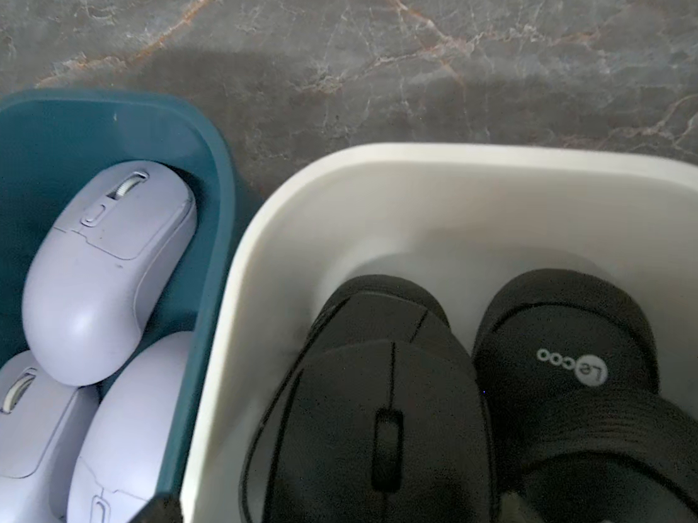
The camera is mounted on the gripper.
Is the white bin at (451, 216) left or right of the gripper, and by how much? 4 centimeters right or so.
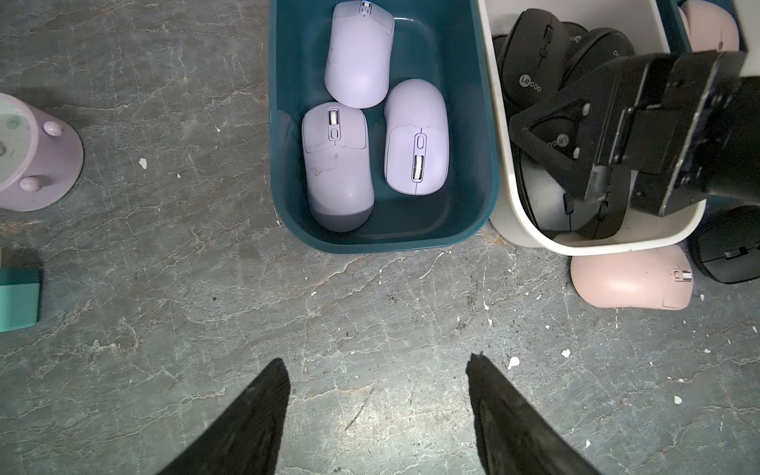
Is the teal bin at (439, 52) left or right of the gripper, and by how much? 6 centimeters right or so.
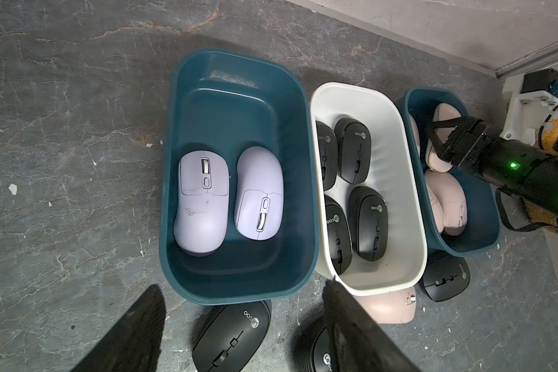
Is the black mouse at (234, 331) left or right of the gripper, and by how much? 1 centimeter left or so.
